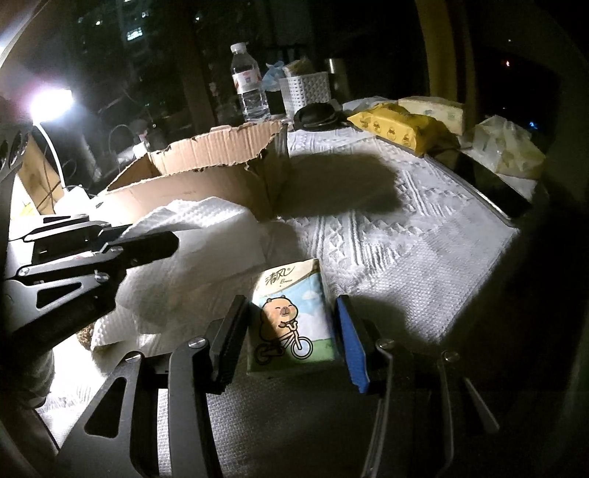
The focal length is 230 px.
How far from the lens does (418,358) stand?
6.9 centimetres

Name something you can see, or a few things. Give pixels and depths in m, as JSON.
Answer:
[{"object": "tissue pack", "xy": [290, 324], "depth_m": 0.105}]

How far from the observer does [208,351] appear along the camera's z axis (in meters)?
0.07

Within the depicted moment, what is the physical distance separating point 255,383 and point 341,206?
0.577 feet

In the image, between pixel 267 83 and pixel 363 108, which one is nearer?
pixel 363 108

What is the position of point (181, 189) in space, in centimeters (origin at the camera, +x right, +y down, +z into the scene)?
(-11.0, -5.1, 20.6)

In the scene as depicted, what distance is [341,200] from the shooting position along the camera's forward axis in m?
0.23

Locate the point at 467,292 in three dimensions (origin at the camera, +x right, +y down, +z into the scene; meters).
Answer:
(0.129, 0.038, 0.126)

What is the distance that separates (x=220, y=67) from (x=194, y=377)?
660 millimetres

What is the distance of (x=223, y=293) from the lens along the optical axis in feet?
0.55

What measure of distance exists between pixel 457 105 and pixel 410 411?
0.43 metres

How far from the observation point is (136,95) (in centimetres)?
39.2

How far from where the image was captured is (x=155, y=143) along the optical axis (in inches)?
15.64

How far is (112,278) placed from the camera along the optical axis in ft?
0.29

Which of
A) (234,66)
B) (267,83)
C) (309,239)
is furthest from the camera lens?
(267,83)

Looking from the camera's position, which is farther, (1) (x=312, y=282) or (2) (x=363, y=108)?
(2) (x=363, y=108)

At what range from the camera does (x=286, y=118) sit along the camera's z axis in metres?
0.53

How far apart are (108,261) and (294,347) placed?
104mm
